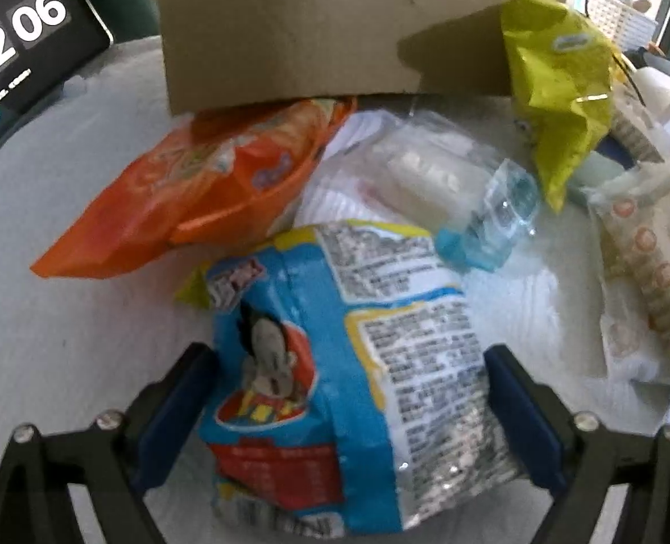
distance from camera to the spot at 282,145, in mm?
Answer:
107 mm
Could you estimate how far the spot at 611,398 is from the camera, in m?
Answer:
0.106 m
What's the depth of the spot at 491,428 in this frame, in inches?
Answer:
3.2 in
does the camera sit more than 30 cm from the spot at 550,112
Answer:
No
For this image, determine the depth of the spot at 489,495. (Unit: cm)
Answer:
9.1 cm
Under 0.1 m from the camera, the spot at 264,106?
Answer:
No
